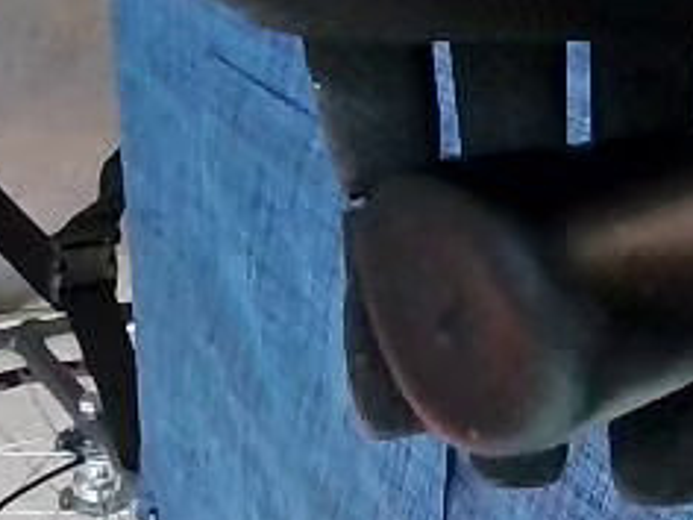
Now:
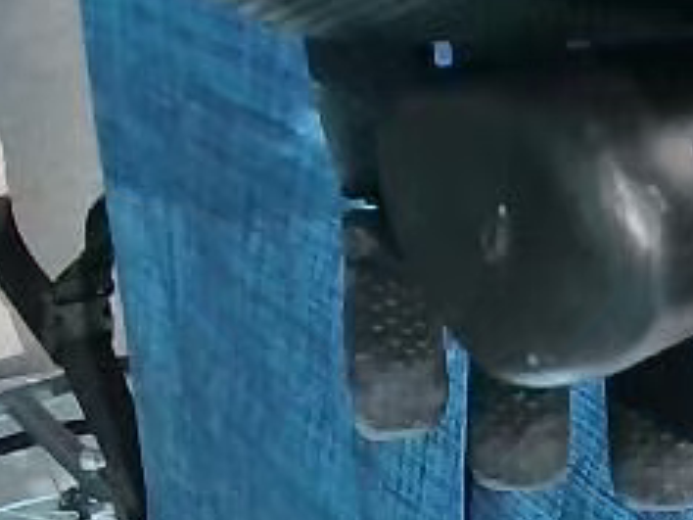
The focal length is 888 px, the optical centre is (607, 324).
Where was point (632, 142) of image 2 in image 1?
moved
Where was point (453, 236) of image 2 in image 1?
on the gripper
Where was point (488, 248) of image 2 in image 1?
on the gripper
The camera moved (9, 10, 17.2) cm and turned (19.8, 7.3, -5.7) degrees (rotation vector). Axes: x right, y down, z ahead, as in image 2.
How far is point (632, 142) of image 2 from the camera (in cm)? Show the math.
Same point in image 1: it moved, so can't triangulate
Depth by eye ≈ 7.6 cm
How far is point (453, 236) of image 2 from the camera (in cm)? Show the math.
Same point in image 1: it moves with the camera, so can't triangulate
Depth by eye ≈ 8.7 cm
